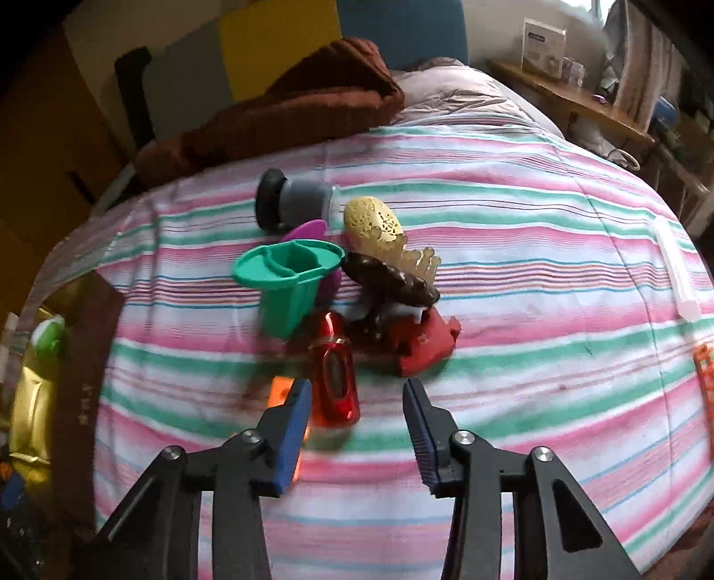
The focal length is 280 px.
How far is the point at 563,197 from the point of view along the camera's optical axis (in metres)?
0.24

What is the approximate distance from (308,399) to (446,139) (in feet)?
1.23

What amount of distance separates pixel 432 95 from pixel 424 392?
0.57 meters

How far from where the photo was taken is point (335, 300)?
8.46 inches

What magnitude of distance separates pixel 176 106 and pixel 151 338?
91.7cm

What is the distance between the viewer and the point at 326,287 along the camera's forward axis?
204 millimetres

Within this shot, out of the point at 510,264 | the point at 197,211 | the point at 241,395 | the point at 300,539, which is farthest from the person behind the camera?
the point at 197,211

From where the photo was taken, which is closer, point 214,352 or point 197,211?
point 214,352

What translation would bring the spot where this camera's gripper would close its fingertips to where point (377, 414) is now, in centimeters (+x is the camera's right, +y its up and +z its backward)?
(1.2, -2.7, -3.3)

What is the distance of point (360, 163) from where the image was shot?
0.990 feet

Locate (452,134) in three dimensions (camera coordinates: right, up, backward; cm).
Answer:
(14.0, 25.7, -32.3)

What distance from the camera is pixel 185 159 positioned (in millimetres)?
354

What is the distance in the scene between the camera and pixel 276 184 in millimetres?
224

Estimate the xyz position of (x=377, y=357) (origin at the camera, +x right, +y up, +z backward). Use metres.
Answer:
(0.014, -0.031, -0.182)

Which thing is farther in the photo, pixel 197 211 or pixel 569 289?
pixel 197 211

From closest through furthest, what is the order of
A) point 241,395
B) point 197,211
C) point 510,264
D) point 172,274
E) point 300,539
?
1. point 300,539
2. point 241,395
3. point 510,264
4. point 172,274
5. point 197,211

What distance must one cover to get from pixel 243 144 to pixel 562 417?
0.49 meters

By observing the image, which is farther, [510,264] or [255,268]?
[510,264]

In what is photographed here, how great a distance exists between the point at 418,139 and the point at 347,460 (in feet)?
1.24

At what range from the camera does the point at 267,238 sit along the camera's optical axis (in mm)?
250

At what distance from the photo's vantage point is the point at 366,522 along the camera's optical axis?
0.415 ft

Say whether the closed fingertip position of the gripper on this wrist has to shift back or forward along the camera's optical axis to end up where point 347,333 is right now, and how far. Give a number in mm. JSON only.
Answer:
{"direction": "forward", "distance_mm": 54}

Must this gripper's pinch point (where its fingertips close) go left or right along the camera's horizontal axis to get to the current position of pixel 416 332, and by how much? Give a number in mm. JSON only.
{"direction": "right", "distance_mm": 39}

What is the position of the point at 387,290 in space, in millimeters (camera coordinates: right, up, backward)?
(19, 13, -164)

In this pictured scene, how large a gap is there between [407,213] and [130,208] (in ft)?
1.61

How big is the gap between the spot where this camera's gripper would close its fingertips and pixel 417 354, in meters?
0.06

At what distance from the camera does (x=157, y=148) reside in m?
0.34
